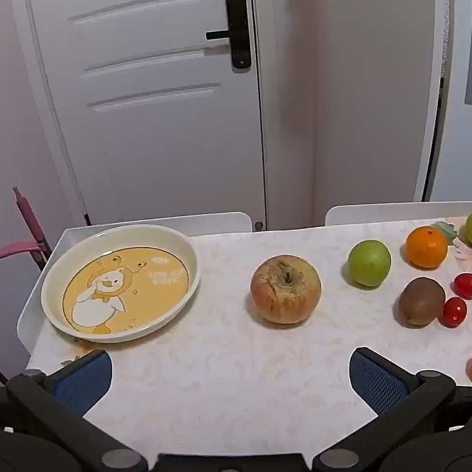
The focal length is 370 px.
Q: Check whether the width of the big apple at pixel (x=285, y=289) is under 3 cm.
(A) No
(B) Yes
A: (A)
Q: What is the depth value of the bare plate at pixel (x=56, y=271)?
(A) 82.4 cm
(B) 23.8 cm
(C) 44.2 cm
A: (C)
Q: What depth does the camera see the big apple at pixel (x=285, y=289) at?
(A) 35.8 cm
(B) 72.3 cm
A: (A)
